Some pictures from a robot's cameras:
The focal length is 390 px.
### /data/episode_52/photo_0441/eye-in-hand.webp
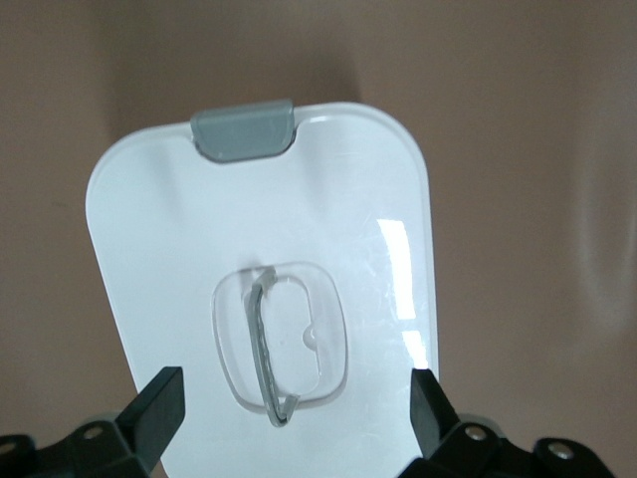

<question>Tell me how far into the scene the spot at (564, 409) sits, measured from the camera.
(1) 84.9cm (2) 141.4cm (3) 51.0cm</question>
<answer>3</answer>
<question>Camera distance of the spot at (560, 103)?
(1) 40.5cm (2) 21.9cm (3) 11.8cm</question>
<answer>1</answer>
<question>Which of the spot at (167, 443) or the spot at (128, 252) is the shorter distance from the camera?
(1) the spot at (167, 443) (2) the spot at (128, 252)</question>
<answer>1</answer>
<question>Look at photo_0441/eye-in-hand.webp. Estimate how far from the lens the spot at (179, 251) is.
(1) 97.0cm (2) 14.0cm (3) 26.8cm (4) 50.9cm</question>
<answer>3</answer>
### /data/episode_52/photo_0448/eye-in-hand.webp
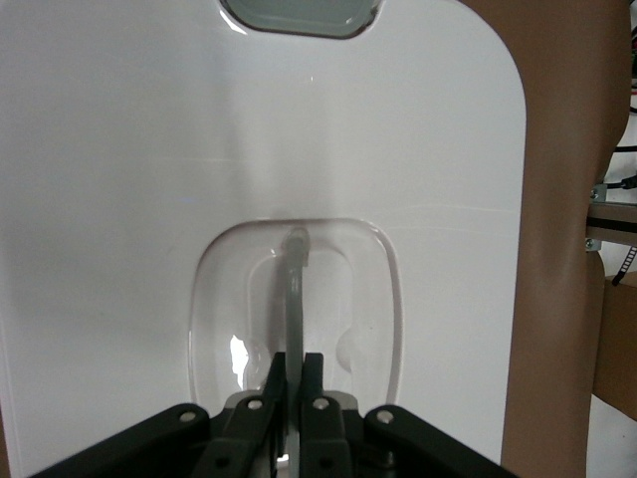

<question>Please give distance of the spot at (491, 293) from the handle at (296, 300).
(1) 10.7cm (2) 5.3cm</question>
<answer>1</answer>
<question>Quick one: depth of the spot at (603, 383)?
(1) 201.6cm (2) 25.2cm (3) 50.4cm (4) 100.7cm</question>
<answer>3</answer>
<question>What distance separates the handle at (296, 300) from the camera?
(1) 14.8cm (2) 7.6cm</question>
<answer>1</answer>
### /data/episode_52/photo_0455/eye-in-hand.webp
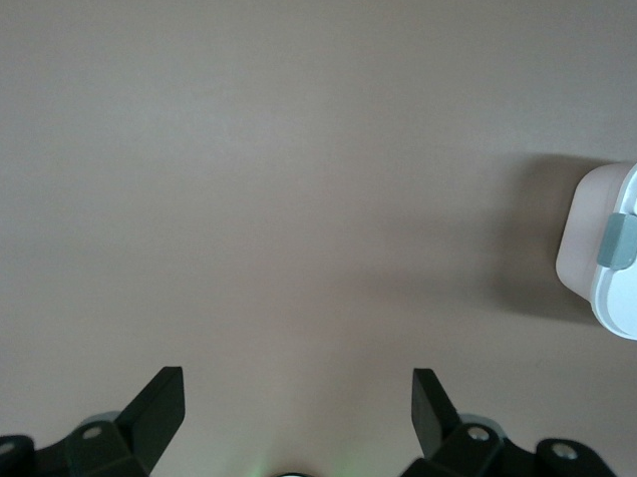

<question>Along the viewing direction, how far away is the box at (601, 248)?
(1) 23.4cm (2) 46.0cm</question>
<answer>2</answer>
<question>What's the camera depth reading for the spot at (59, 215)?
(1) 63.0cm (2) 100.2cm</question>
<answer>1</answer>
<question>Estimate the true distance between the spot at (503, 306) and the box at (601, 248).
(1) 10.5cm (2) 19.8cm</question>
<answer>2</answer>
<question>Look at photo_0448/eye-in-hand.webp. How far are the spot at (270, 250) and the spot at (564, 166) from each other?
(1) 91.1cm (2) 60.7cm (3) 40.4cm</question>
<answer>3</answer>
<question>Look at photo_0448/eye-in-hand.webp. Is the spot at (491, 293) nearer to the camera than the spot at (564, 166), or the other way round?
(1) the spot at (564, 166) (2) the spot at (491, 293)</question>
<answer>2</answer>
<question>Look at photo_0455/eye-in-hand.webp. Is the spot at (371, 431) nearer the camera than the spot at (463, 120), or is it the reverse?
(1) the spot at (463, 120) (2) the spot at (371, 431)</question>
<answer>1</answer>
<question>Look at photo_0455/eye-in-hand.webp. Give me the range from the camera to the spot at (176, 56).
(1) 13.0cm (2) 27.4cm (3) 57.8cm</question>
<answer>3</answer>
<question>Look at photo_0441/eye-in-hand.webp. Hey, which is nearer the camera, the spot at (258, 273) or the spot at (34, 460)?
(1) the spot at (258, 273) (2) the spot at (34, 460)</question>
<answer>2</answer>
